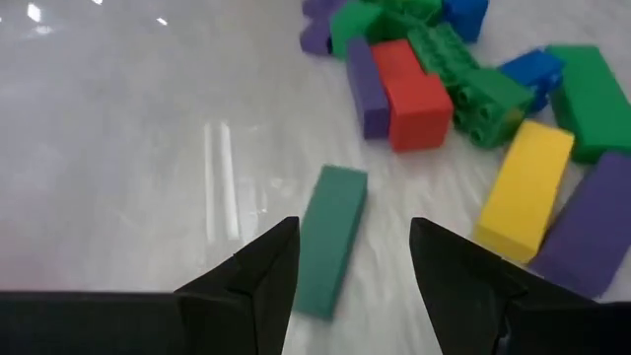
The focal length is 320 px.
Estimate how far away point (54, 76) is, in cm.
27.4
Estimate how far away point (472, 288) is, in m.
0.068
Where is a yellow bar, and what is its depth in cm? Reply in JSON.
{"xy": [511, 226], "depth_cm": 13.7}
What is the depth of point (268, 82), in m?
0.239
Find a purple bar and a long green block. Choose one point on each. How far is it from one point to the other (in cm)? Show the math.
Purple bar: pixel (371, 104), depth: about 17.9 cm
Long green block: pixel (331, 218), depth: about 14.7 cm
Gap in the image plane: about 6.5 cm
Depth gap = 17.9 - 14.7 = 3.2 cm
Total distance = sqrt(gap in the image plane^2 + depth gap^2) = sqrt(6.5^2 + 3.2^2) = 7.2 cm
